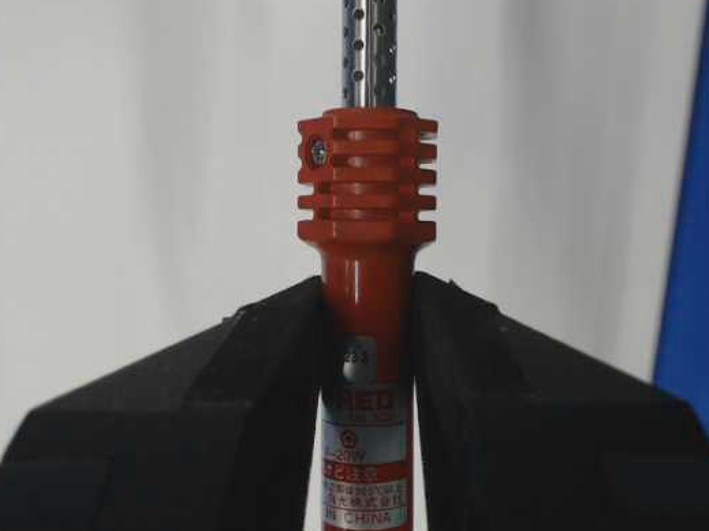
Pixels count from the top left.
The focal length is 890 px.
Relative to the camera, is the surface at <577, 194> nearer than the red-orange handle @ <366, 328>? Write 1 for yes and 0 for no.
0
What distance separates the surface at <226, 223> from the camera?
24.8cm
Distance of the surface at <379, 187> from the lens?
14.6cm
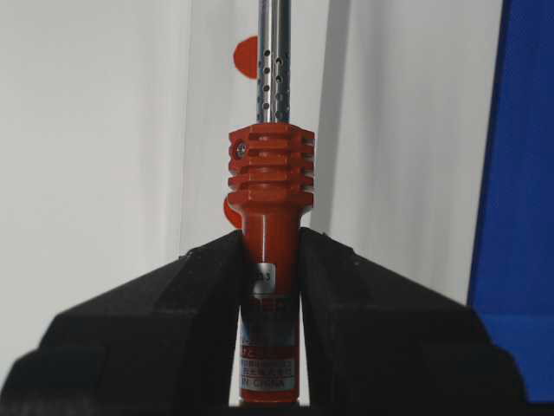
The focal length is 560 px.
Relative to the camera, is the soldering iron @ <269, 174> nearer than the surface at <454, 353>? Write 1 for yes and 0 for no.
0
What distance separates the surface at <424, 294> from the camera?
9.4cm
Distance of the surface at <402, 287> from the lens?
9.8cm
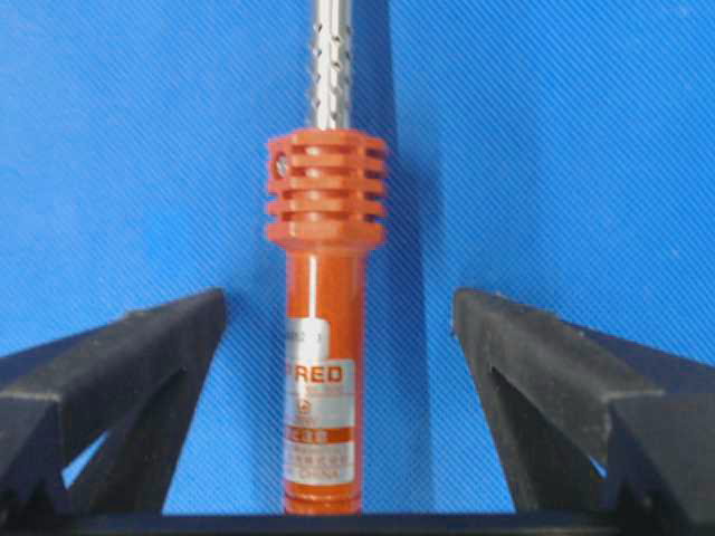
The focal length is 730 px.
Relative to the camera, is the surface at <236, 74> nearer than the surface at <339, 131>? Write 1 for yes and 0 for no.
0
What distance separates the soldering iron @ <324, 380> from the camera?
12.5cm
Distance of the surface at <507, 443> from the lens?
13.2cm
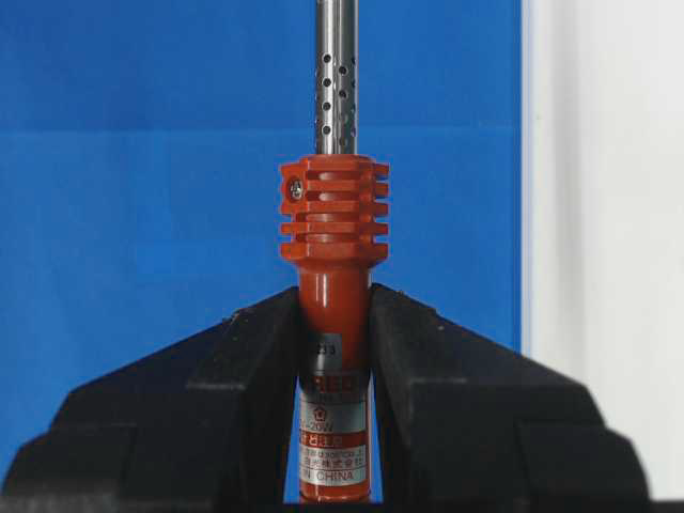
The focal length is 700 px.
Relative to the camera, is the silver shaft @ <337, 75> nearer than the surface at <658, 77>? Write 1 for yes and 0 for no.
1
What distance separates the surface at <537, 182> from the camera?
33.9cm
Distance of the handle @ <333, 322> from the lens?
14.7cm
